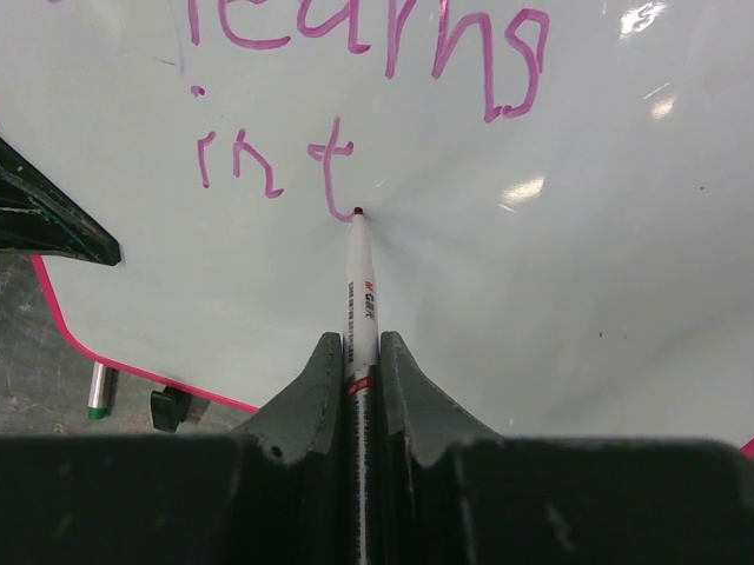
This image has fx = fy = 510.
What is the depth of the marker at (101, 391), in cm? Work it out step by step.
Physical span ≈ 3.2 cm
Edge pixels: (97, 418), (106, 366)
Apparent span = sqrt((106 - 97)^2 + (418 - 366)^2) = 53 px
Depth = focal length * physical span / apparent span = 510 * 3.2 / 53 = 30.8 cm
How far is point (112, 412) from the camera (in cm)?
31.9
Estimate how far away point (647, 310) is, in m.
0.19
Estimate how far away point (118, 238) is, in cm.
23.2
